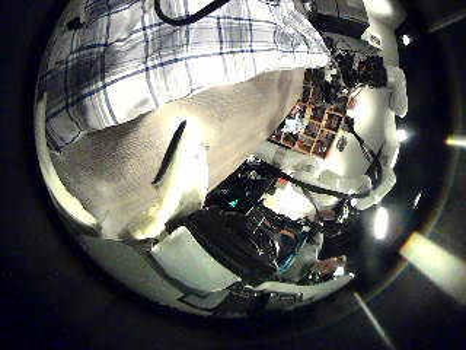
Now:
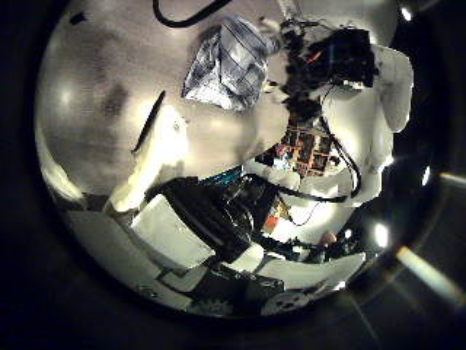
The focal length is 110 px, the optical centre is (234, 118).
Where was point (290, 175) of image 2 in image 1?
[307, 160]
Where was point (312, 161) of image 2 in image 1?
[325, 120]
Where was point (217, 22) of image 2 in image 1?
out of view
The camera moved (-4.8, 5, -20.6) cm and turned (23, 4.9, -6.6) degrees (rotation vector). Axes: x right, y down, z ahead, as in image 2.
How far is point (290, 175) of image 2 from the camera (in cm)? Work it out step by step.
Match in image 1: (307, 160)
Lens distortion: too large to triangulate
Depth by eye ≈ 49.6 cm
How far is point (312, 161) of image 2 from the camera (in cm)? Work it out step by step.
Match in image 1: (325, 120)
Lens distortion: too large to triangulate
Depth by eye ≈ 193.7 cm
